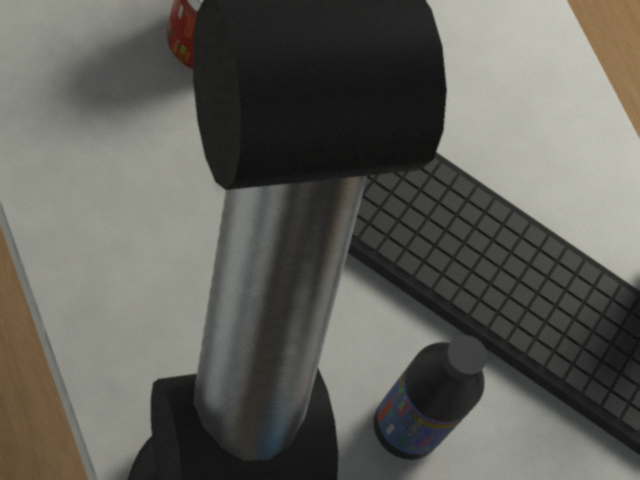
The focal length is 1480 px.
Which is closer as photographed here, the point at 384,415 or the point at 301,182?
the point at 301,182

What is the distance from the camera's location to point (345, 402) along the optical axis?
47.34 inches

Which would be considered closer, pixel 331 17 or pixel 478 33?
pixel 331 17

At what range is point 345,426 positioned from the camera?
1.193 meters

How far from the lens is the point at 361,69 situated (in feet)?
2.342

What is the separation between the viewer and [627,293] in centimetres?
128.7

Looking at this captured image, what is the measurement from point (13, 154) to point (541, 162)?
1.549 ft

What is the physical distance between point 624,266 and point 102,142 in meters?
0.473

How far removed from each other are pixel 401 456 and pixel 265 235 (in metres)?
0.444

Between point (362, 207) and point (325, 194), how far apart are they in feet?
1.641

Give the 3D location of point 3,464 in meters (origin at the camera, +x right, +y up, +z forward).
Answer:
(-0.412, -0.292, 1.923)

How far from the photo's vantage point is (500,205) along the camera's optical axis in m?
1.298

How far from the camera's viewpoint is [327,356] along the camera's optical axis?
3.992ft

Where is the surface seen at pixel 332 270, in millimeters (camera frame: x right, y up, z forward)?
(7, -17, 828)

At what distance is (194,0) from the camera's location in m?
1.228

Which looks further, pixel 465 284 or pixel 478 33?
pixel 478 33

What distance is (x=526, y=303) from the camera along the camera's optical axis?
4.136 ft
